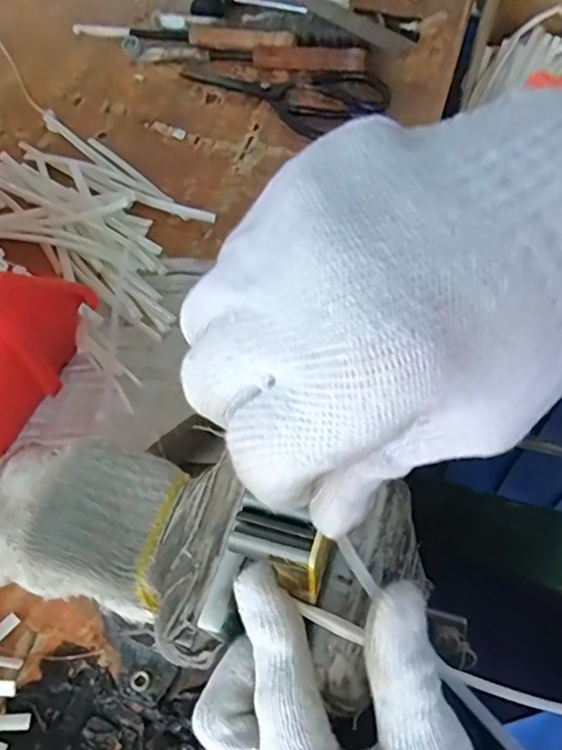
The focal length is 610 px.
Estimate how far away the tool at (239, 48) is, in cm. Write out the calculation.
Edge pixels: (77, 35), (370, 55)
Physical size across the line of sight ≈ 33.6 cm
Apparent size = sqrt((370 - 77)^2 + (55 - 35)^2) = 294 px
Depth = focal length * physical size / apparent size = 610 * 33.6 / 294 = 69.7 cm
